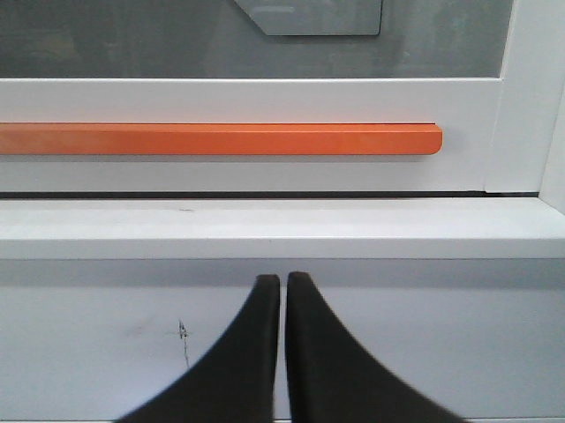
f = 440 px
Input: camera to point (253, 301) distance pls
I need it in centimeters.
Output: Looks like 9.8 centimeters.
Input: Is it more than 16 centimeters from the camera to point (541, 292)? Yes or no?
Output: Yes.
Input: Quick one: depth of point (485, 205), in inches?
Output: Looks like 15.9 inches.
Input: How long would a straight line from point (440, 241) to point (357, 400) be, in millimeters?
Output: The distance is about 323 millimeters.
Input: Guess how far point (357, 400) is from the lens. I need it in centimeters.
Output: 6.3 centimeters or so.
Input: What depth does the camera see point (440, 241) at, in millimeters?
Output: 364 millimeters or so.
